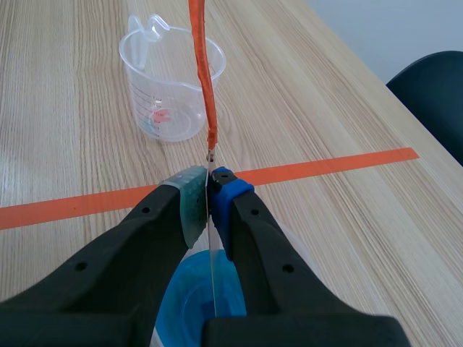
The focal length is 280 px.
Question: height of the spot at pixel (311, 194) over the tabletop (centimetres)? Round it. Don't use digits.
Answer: zero centimetres

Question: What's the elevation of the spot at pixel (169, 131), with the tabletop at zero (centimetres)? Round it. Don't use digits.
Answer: two centimetres

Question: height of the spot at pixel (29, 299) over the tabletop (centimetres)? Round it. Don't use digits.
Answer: seventeen centimetres

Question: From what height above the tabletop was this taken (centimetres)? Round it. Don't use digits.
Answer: twenty-three centimetres

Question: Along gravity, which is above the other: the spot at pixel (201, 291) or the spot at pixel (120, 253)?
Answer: the spot at pixel (120, 253)

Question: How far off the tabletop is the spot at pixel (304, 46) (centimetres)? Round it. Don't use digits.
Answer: zero centimetres

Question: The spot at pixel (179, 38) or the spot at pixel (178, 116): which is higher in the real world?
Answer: the spot at pixel (179, 38)

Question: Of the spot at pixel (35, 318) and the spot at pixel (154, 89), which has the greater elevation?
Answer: the spot at pixel (35, 318)

